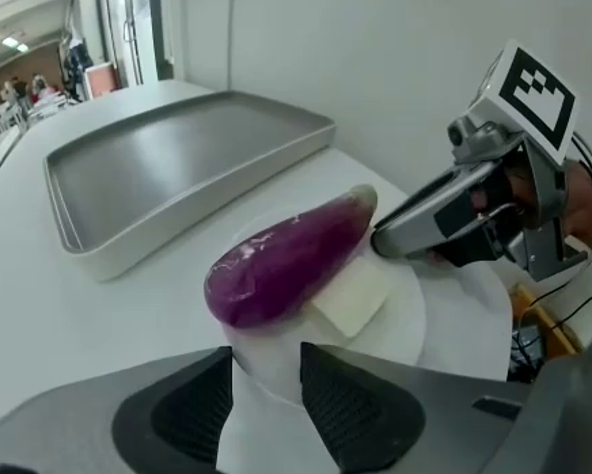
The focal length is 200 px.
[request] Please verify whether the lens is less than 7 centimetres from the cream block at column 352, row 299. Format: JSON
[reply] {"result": false}
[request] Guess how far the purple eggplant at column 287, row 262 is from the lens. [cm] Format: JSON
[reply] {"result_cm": 11.7}
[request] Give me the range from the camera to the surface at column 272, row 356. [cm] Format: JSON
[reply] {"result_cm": 12.1}
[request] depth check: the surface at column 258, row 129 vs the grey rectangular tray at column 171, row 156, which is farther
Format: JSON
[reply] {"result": "surface at column 258, row 129"}
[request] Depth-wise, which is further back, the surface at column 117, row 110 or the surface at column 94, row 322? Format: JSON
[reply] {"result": "surface at column 117, row 110"}
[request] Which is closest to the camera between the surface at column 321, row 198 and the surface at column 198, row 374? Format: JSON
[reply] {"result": "surface at column 198, row 374"}
